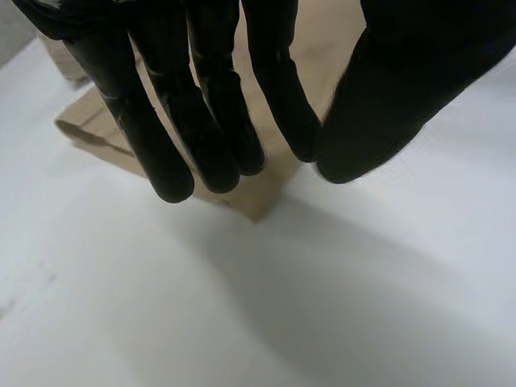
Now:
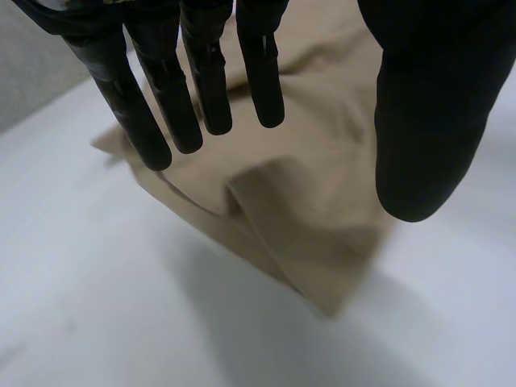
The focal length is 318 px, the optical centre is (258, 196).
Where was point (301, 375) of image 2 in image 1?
[242, 266]
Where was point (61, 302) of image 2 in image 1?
[37, 264]
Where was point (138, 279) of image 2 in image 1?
[101, 230]
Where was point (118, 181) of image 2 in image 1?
[66, 153]
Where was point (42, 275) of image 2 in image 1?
[12, 248]
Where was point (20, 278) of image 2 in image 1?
out of view
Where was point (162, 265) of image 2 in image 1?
[120, 214]
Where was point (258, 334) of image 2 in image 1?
[206, 247]
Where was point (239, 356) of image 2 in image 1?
[194, 265]
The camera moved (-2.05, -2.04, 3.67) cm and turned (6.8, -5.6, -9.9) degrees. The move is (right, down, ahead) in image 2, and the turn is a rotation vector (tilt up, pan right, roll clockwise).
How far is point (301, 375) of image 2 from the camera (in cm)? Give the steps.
Match in image 1: (242, 266)
Lens distortion: small
With the camera's turn undone = (242, 266) rotated by (-6.8, 5.6, 9.9) degrees = (257, 305)
Disparity in y = 305 - 375 = -70 px
Pixels from centre = 305 - 196 = 109 px
Depth = (focal length · move down - pixels from centre · move ahead) / disparity = (318 · (-2.04) - 109 · 3.67) / (-70) = (-648.72 - 400.03) / (-70) = -1048.75 / (-70) = 15.0 cm
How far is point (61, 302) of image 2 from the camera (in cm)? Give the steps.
Match in image 1: (37, 264)
Lens distortion: small
With the camera's turn undone = (37, 264) rotated by (-6.8, 5.6, 9.9) degrees = (64, 263)
Disparity in y = 263 - 302 = -39 px
Pixels from centre = 263 - 196 = 67 px
Depth = (focal length · move down - pixels from centre · move ahead) / disparity = (318 · (-2.04) - 67 · 3.67) / (-39) = (-648.72 - 245.89) / (-39) = -894.61 / (-39) = 22.9 cm
